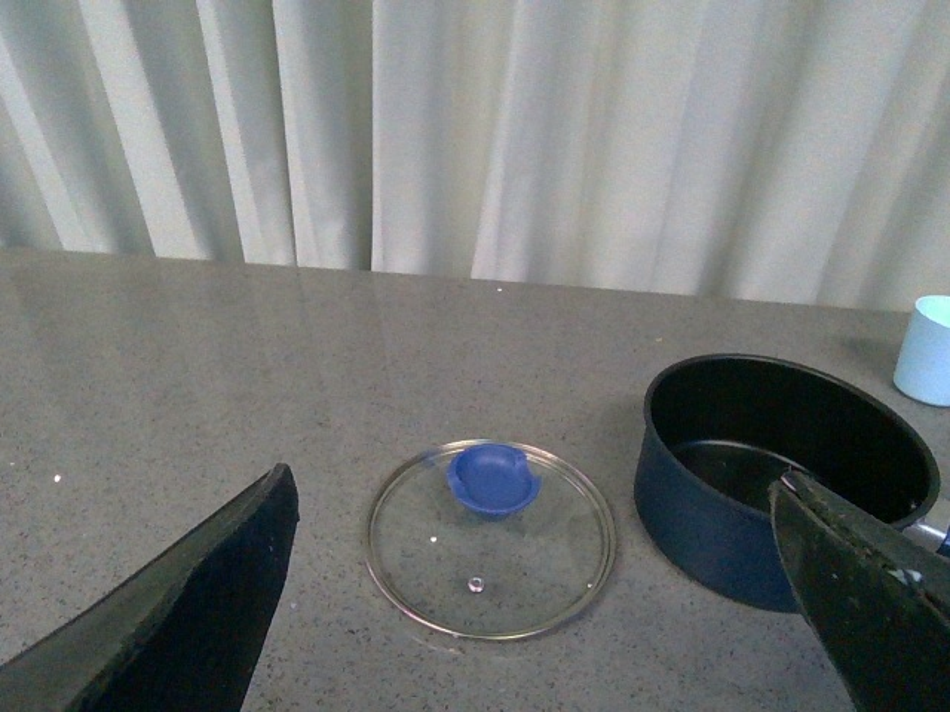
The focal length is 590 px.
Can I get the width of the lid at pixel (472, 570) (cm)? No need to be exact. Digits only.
12

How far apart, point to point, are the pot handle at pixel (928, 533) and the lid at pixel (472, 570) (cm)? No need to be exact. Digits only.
26

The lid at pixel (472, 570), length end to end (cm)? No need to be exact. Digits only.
16

